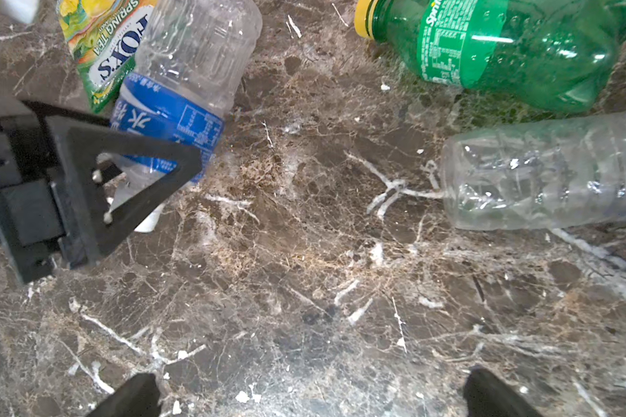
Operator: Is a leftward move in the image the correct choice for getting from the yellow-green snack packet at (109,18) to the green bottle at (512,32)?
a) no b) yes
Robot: a
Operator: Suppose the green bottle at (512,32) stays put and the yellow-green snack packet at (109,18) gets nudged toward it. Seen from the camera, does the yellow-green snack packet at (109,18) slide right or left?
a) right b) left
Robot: a
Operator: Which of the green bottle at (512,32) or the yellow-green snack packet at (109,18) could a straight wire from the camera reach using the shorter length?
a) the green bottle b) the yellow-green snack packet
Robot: a
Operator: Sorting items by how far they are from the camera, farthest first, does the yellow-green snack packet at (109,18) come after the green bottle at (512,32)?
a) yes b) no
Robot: b
